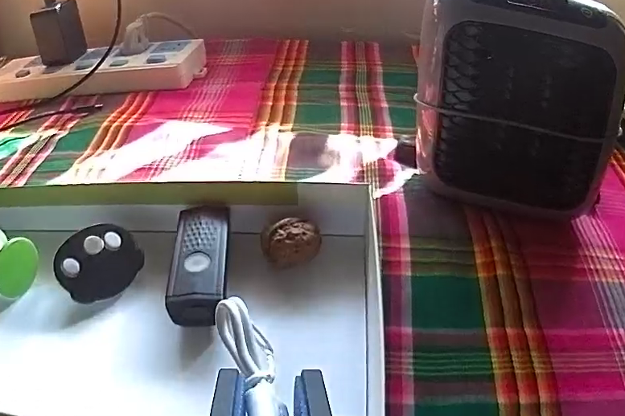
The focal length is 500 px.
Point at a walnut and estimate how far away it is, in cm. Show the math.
Location: (291, 241)
Endpoints: (264, 255), (318, 228)
Span in pixels = sqrt((318 - 264)^2 + (255 - 228)^2) = 60 px
Physical span: about 2.9 cm
Distance = focal length * physical span / span in pixels = 500 * 2.9 / 60 = 24.2 cm
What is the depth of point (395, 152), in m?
0.334
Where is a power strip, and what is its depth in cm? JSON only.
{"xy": [170, 63], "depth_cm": 42.5}
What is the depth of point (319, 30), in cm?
52.1
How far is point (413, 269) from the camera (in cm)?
24.9
